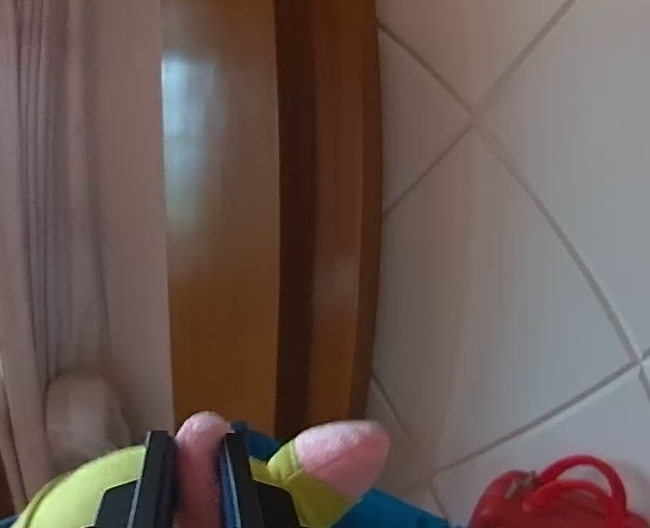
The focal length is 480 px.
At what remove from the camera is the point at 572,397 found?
2.088 ft

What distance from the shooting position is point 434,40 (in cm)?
70.0

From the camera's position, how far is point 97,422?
3.861ft

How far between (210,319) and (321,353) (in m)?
0.224

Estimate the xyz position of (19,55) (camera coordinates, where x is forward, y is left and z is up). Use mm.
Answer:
(1047, 788, 616)

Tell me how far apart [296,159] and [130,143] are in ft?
2.401

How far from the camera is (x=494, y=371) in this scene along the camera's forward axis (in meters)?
0.714

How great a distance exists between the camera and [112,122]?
4.241ft

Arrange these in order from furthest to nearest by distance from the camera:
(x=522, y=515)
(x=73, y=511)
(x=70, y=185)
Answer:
(x=70, y=185), (x=522, y=515), (x=73, y=511)

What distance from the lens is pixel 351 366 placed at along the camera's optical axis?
2.470 ft

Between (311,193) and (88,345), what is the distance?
1.045 meters

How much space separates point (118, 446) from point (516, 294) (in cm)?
108.7

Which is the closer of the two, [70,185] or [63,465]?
[63,465]

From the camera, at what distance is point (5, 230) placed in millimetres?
1058

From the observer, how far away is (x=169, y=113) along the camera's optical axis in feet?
2.817

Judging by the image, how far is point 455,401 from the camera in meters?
0.760

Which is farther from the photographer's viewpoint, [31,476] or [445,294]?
[31,476]

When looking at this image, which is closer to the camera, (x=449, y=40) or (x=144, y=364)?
(x=449, y=40)

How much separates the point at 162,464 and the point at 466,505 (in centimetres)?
81.6

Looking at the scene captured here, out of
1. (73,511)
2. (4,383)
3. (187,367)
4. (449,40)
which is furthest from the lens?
(4,383)

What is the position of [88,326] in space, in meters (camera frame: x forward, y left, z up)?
(1.395, 0.750, -0.195)

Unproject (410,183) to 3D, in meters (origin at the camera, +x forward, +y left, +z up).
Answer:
(0.769, -0.142, 0.130)

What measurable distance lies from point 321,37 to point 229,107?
0.196 meters
